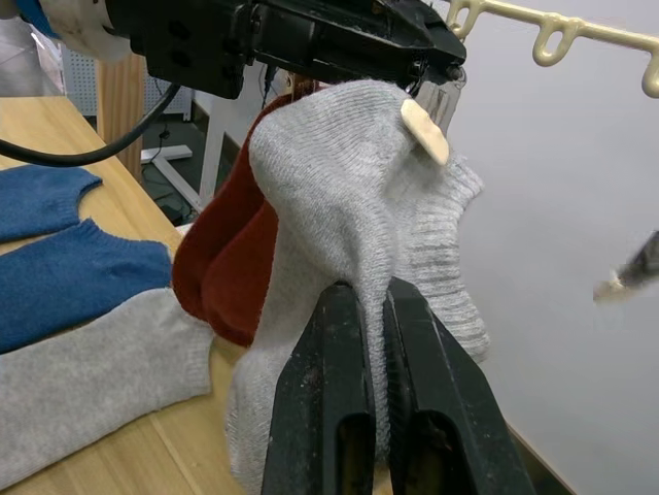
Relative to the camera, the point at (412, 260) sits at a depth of 10.6cm.
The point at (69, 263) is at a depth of 30.9cm.
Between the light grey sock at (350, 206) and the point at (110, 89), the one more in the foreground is the light grey sock at (350, 206).
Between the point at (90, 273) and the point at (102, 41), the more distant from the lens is the point at (90, 273).
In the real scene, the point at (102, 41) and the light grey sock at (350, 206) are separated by 9.8cm, point to point.
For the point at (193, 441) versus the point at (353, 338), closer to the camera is the point at (353, 338).
